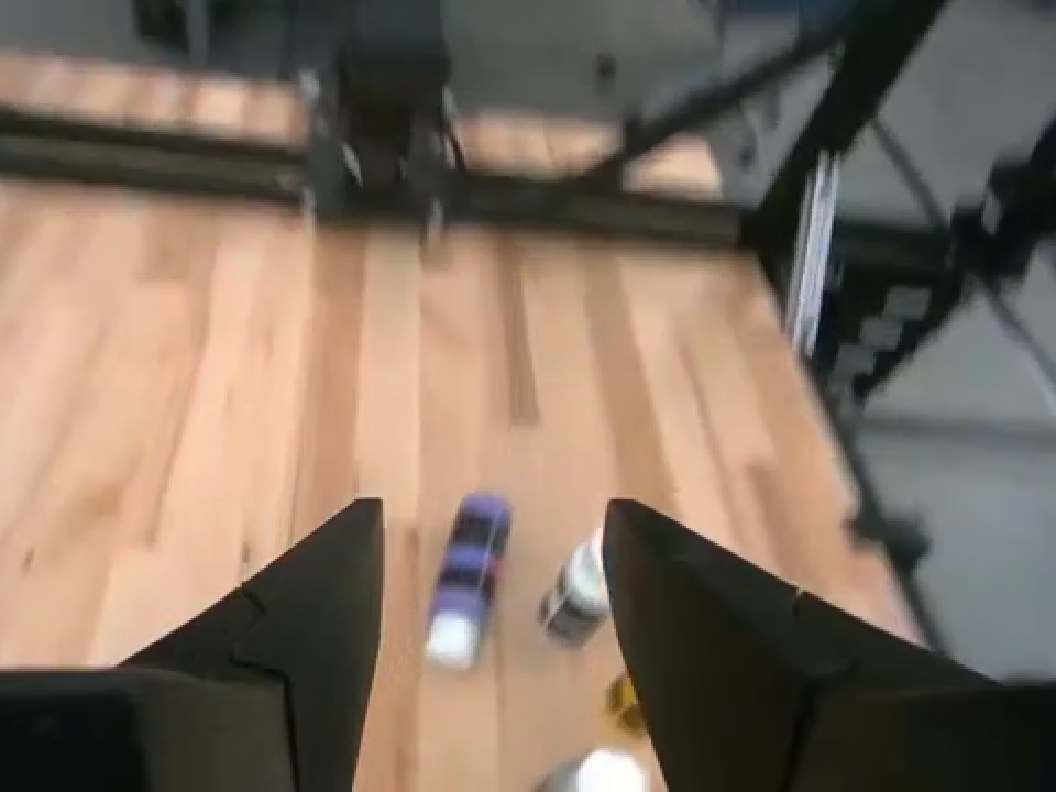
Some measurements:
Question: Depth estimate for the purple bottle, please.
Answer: 39.5 cm

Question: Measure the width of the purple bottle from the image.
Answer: 3.3 cm

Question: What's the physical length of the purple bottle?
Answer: 10.1 cm

